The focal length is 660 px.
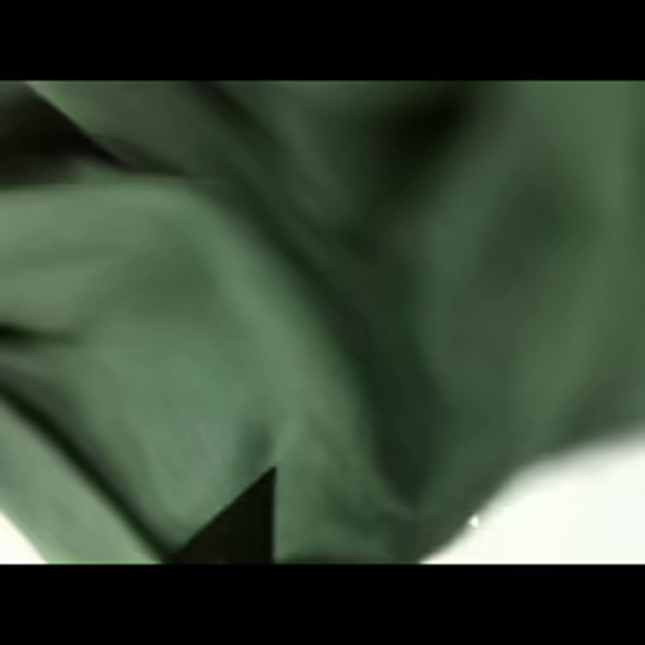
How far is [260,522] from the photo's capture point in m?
0.15

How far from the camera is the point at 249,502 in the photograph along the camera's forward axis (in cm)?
16.3

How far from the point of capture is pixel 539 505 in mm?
160
